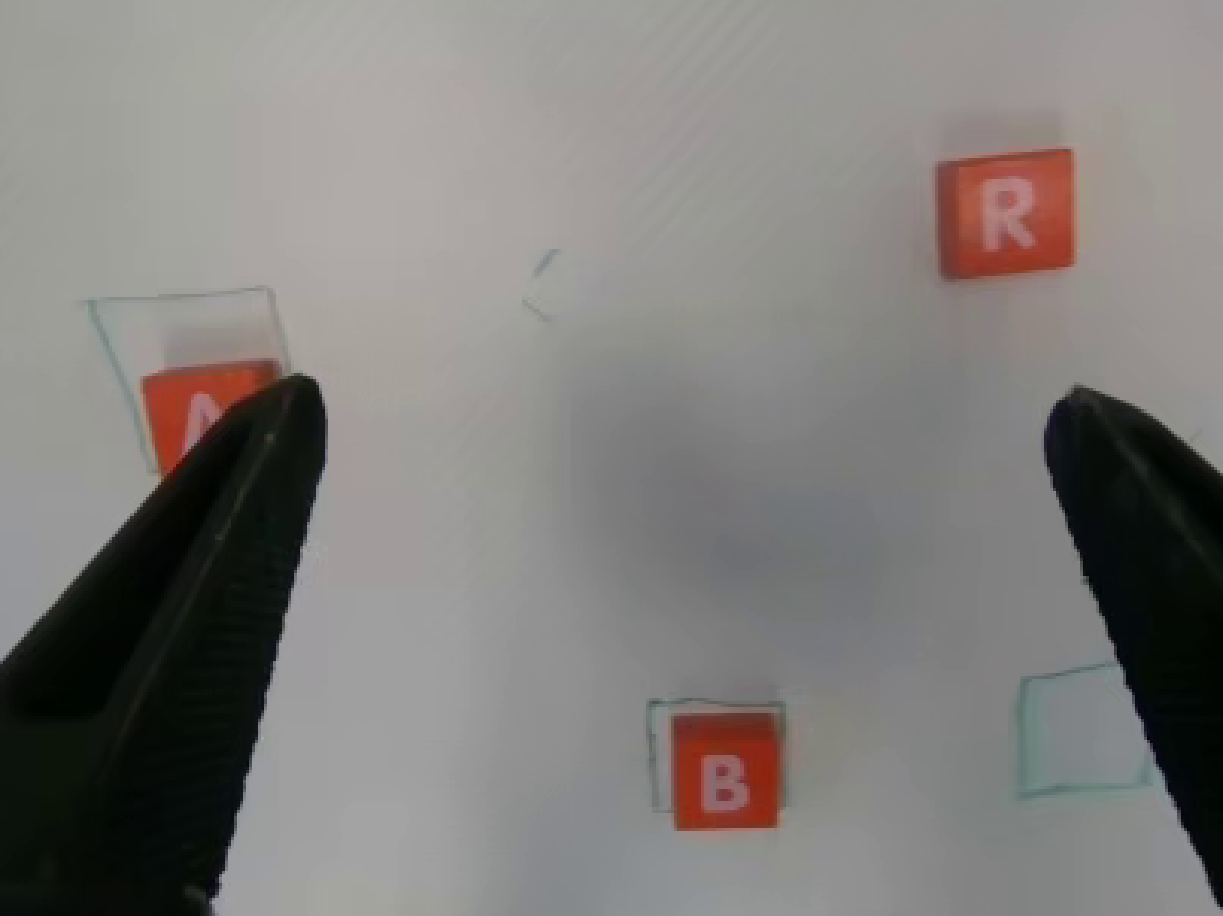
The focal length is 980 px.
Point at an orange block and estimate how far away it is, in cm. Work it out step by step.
Pixel: (1006, 195)
Edge pixels: (939, 221), (1072, 206)
Size in pixels = √((1072 - 939)² + (221 - 206)²) = 134 px
Real size ≈ 3.2 cm
Depth = focal length · real size / size in pixels = 980 · 3.2 / 134 = 23.4 cm
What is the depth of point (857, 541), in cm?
27.5
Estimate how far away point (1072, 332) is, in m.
0.26
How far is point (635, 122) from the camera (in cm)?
24.9
